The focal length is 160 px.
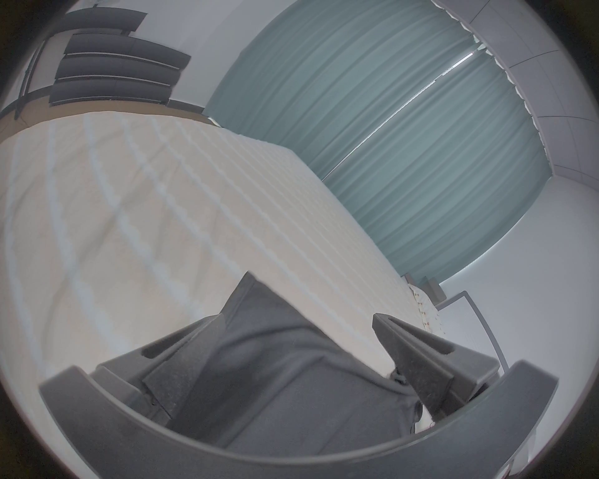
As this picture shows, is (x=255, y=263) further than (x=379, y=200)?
No

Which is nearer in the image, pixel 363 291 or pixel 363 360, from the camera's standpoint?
pixel 363 360

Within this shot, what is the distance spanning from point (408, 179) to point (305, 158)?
0.936m

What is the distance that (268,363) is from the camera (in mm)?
153

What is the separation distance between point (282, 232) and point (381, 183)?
1.293 m

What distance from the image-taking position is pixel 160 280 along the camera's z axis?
5.34 inches

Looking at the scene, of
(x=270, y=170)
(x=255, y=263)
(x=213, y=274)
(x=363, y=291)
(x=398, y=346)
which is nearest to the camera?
(x=398, y=346)

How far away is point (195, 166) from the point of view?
27.9 centimetres

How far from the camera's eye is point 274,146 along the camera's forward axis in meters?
0.867

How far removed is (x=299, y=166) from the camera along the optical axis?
3.192 feet

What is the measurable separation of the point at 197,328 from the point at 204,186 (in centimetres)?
27.2

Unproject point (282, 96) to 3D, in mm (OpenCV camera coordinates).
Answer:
(-152, -1371, 1232)

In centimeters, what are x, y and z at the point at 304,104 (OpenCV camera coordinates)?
(5.3, -122.4, 121.1)

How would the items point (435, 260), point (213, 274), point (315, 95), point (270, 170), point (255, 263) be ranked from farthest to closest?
point (435, 260), point (315, 95), point (270, 170), point (255, 263), point (213, 274)

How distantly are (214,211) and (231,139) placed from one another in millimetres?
396

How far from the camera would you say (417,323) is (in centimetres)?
78.3

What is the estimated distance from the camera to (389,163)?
3.946ft

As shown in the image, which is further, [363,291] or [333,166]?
[333,166]

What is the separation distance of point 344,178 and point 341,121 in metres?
0.511

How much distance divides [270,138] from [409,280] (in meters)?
2.088

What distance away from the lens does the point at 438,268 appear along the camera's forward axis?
56.61 inches

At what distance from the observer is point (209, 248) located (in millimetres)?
205

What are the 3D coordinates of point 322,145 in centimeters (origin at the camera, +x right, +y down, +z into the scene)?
(20.9, -83.7, 130.6)
